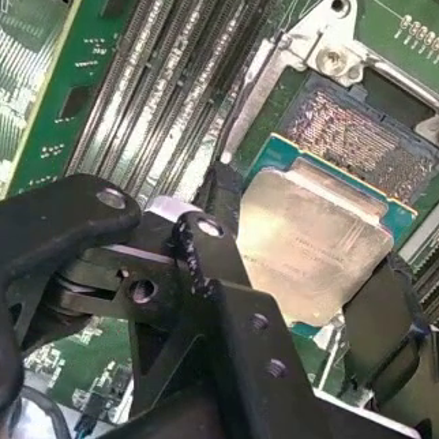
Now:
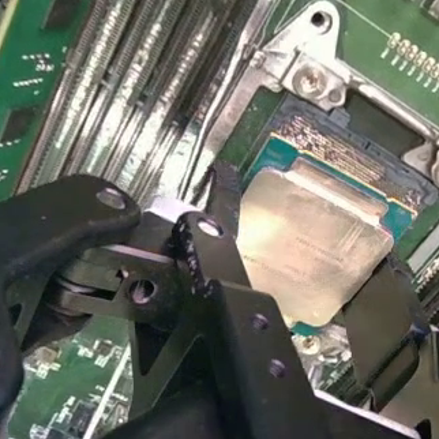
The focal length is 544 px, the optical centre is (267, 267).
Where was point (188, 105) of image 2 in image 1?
[223, 84]
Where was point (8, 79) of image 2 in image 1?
[72, 60]
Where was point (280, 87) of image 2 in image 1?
[304, 67]
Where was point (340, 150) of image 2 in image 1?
[358, 123]
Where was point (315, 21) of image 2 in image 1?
[335, 6]
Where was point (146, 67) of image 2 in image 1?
[186, 50]
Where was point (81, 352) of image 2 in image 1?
hidden
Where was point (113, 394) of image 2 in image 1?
hidden
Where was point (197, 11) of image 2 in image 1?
[231, 0]
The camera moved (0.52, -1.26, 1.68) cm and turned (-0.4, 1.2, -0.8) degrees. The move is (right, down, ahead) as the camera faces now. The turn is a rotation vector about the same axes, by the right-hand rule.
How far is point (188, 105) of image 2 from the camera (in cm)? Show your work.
Same point in image 1: (223, 84)
Lens distortion: small
Without the rotation = (223, 84) rotated by (0.4, -1.2, 0.8) degrees = (214, 79)
Shift in x = 214 - 188 = 26 px
Pixels from centre = 214 - 267 = -53 px
Depth = (focal length * move right - pixels from centre * move ahead) / shift = (544 * 0.52 - (-53) * 1.68) / 26 = (282.88 - (-89.04)) / 26 = 371.92 / 26 = 14.3 cm
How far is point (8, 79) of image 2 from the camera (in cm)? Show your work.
Same point in image 1: (72, 60)
Lens distortion: small
Without the rotation = (72, 60) rotated by (0.4, -1.2, 0.8) degrees = (61, 51)
Shift in x = 61 - 8 = 53 px
Pixels from centre = 61 - 267 = -206 px
Depth = (focal length * move right - pixels from centre * move ahead) / shift = (544 * 0.52 - (-206) * 1.68) / 53 = (282.88 - (-346.08)) / 53 = 628.96 / 53 = 11.9 cm
